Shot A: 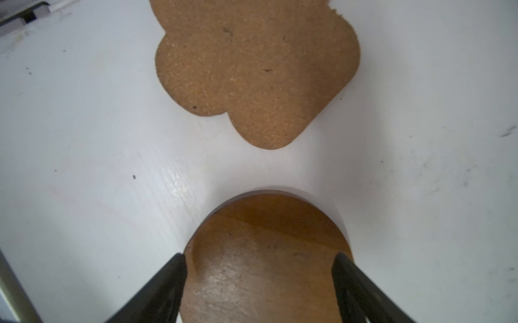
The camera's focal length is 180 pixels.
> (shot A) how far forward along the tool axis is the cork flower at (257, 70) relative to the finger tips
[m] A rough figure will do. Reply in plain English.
Around 0.06 m forward.
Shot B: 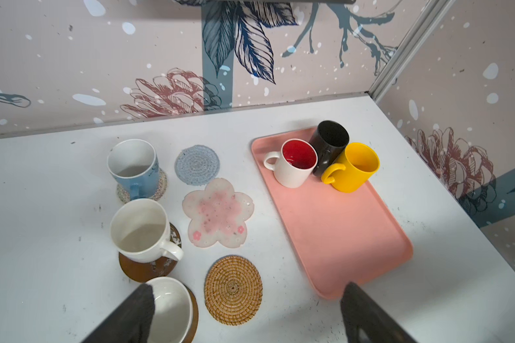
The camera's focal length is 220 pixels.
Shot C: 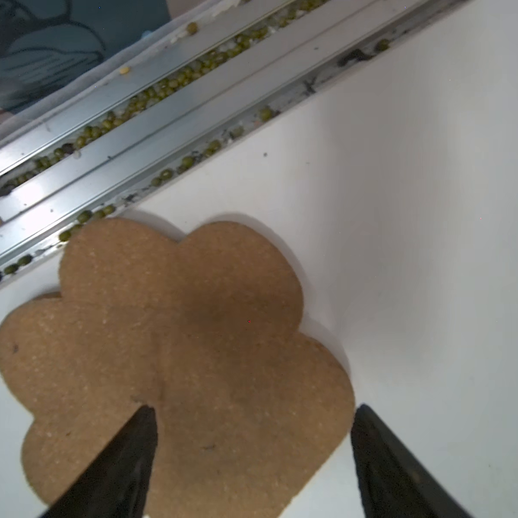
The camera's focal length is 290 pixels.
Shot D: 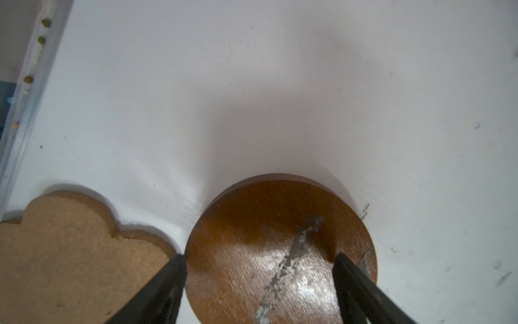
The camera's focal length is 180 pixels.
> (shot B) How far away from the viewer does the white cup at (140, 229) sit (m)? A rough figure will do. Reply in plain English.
Its depth is about 0.40 m.
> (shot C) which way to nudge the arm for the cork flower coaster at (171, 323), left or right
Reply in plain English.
Left for the cork flower coaster at (171, 323).
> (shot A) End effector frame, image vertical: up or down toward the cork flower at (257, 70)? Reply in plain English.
Head up to aim at the cork flower at (257, 70).
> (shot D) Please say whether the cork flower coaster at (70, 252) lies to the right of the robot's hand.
no
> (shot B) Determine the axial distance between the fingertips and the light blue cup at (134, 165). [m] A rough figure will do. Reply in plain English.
Approximately 0.33 m.
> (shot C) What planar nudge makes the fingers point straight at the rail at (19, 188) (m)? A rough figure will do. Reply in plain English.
I'd say 0.11 m left and 0.05 m up.
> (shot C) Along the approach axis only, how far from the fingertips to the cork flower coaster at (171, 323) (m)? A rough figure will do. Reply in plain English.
Roughly 0.02 m.
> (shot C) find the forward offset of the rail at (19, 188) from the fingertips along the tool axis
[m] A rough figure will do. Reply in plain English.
0.08 m in the pointing direction.
